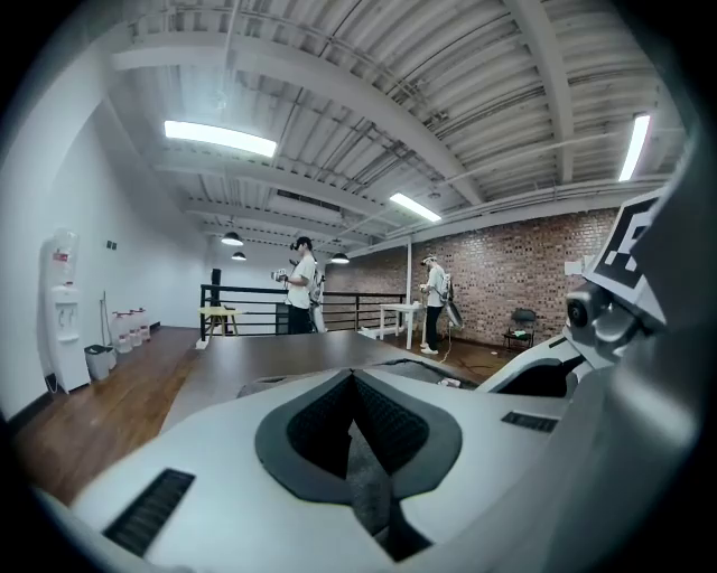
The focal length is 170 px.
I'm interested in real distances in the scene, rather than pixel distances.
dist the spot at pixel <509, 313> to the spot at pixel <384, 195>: 11 ft
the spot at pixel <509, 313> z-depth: 8 ft
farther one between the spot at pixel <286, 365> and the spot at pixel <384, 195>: the spot at pixel <384, 195>
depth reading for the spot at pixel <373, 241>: 19 ft
